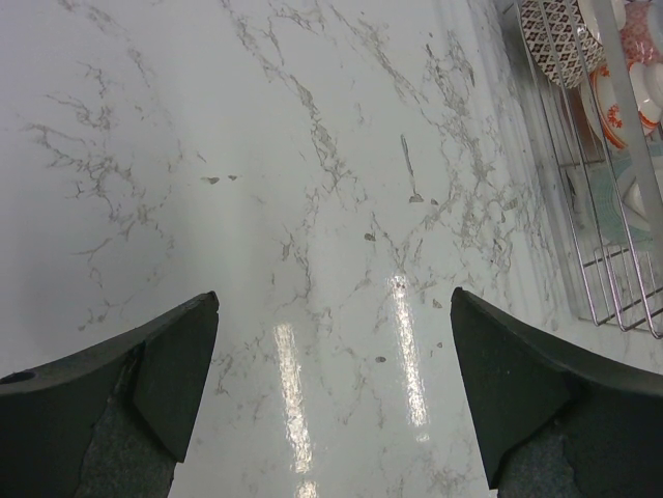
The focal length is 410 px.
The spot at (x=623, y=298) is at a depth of 0.499 m.
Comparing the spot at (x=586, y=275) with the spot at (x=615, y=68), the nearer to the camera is the spot at (x=615, y=68).
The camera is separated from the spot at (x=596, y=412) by 0.065 m.
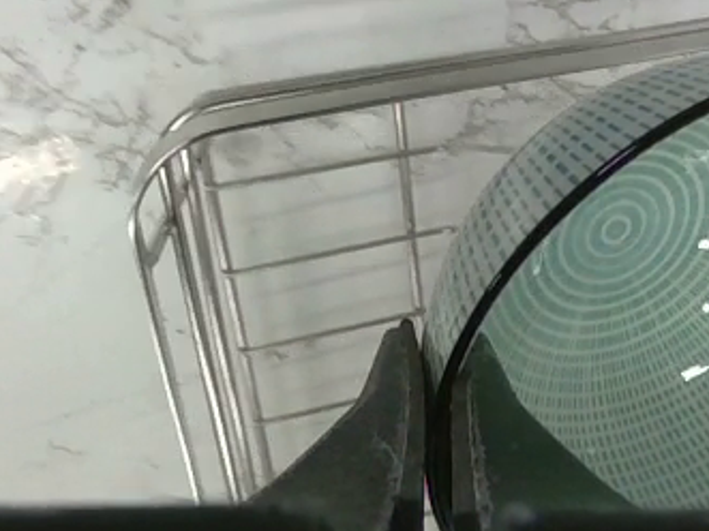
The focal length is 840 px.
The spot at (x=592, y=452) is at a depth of 0.166 m.
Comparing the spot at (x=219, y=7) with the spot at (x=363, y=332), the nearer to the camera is the spot at (x=219, y=7).
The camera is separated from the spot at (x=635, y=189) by 0.153 m.
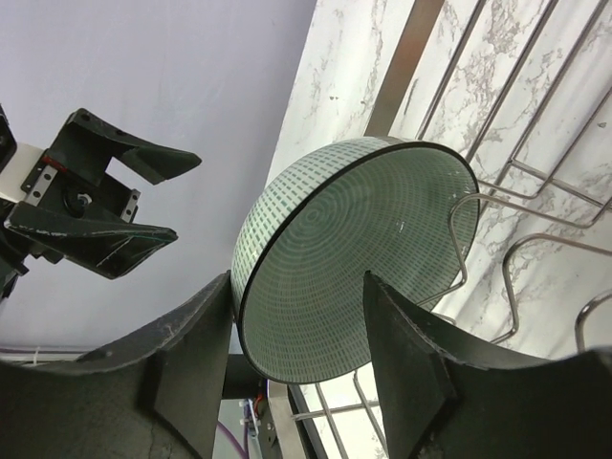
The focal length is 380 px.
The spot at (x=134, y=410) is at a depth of 0.061 m.
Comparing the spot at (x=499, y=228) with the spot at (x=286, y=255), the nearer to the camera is the spot at (x=286, y=255).
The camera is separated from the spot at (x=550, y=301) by 0.202 m.
